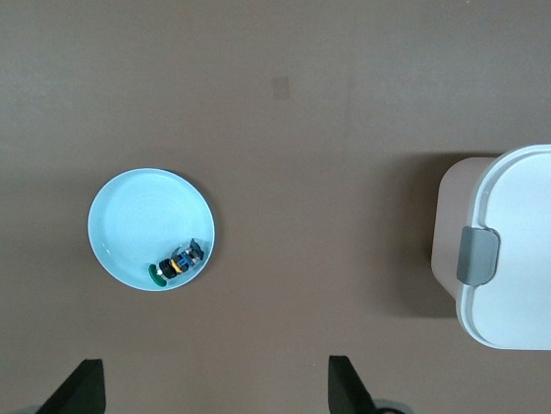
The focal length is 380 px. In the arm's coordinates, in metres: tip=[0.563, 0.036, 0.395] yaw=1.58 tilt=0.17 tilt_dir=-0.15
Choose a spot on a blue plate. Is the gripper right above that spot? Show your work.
Blue plate: at (148, 210)
Spot straight below the gripper: (242, 194)
Offset right in the picture ≈ -0.138 m
Offset up in the picture ≈ -0.023 m
Picture right, in the arm's axes = (cos(yaw), sin(yaw)) = (cos(1.58), sin(1.58)) = (-0.009, 1.000)
Picture up, in the arm's axes = (-sin(yaw), cos(yaw)) = (-1.000, -0.009)
Move = offset right · picture right + offset up · picture up = -0.138 · (-0.009, 1.000) + (-0.023) · (-1.000, -0.009) = (0.024, -0.138) m
Target = tip + move = (0.563, 0.036) + (0.024, -0.138) = (0.587, -0.102) m
Distance to move = √(0.024² + (-0.138)²) = 0.140 m
Lined up (within 0.02 m)? 0.140 ≥ 0.02, so no
